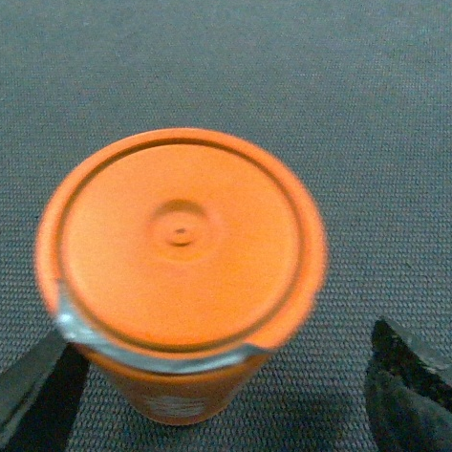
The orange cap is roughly 1.9 inches across.
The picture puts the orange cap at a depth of 2.4 inches.
